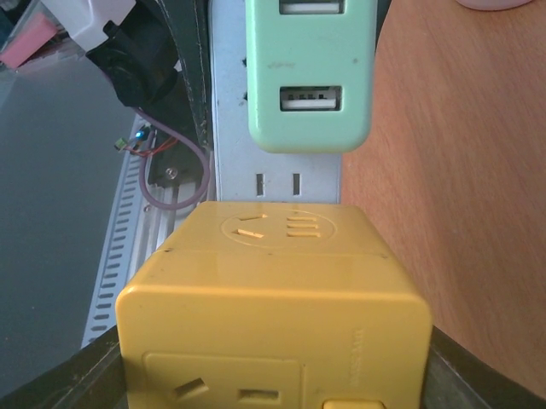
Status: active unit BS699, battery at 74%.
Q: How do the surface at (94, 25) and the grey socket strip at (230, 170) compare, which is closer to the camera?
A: The grey socket strip at (230, 170)
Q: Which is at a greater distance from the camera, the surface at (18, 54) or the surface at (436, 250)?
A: The surface at (18, 54)
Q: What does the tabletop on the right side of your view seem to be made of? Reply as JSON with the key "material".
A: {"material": "wood"}
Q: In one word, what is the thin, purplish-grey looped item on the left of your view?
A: Cable
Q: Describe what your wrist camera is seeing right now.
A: A glossy yellow block with socket slots fills the lower middle of the view, with dark shapes on either side of its lower part. Behind it, a mint green piece with two USB ports sits over a pale strip with socket slots. A brown surface is on the right, and on the left there is a dark grey surface with a perforated metal rail, a looped cable and some mechanical parts.
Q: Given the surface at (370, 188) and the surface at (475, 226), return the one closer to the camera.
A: The surface at (475, 226)
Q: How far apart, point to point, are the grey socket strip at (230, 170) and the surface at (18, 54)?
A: 833 millimetres
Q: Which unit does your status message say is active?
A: Unit BS699
